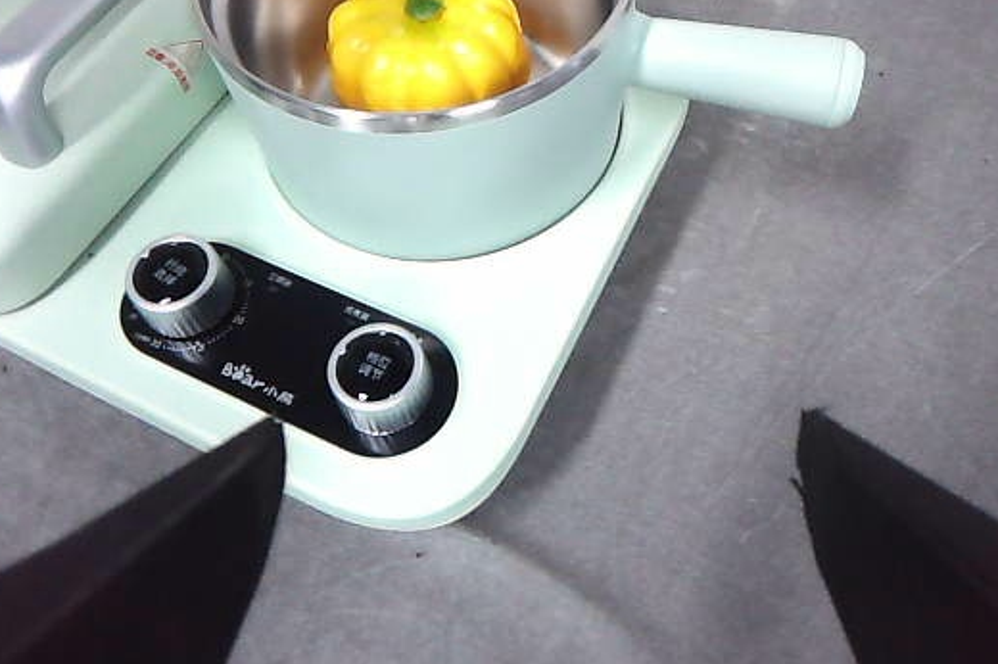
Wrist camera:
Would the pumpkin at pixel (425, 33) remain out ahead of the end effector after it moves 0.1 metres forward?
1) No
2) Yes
2
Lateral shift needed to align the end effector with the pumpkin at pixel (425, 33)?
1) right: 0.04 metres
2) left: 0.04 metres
2
